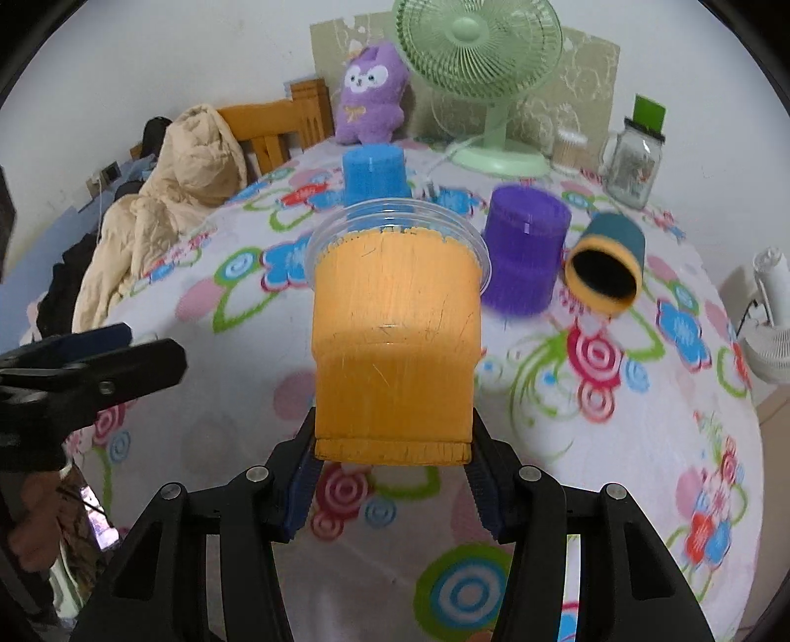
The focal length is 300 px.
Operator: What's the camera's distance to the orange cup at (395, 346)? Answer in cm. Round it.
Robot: 8 cm
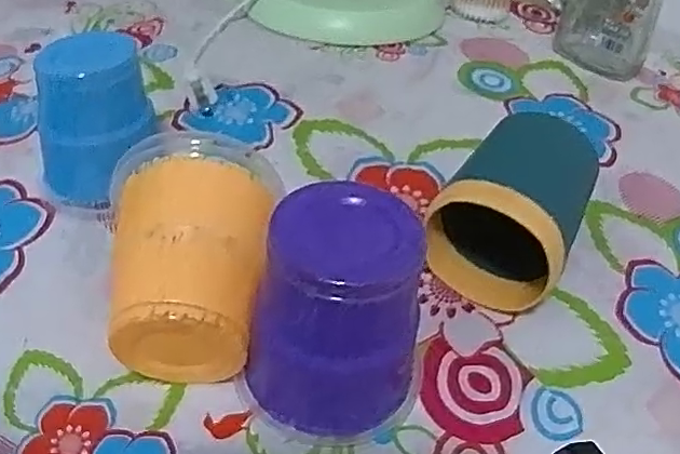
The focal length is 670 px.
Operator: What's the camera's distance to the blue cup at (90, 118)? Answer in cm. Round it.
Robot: 31 cm
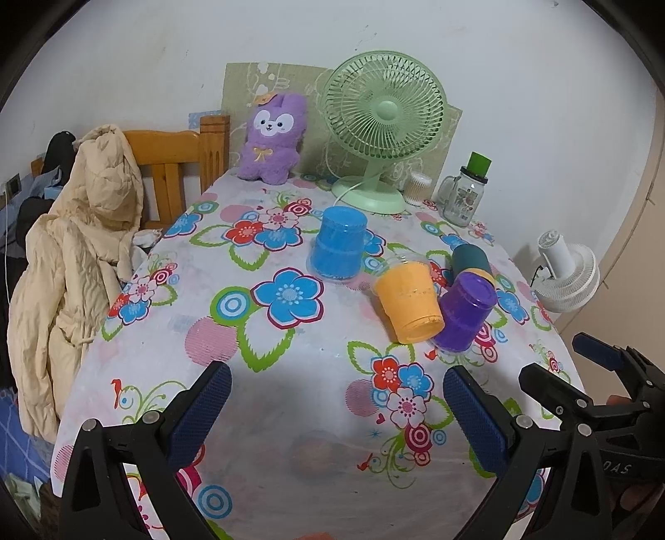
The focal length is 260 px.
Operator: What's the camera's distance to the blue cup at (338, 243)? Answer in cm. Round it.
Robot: 30 cm
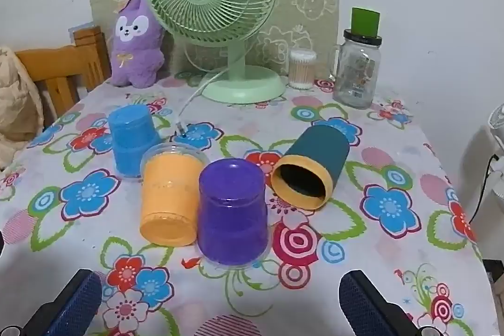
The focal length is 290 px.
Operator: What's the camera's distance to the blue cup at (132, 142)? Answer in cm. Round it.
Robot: 32 cm
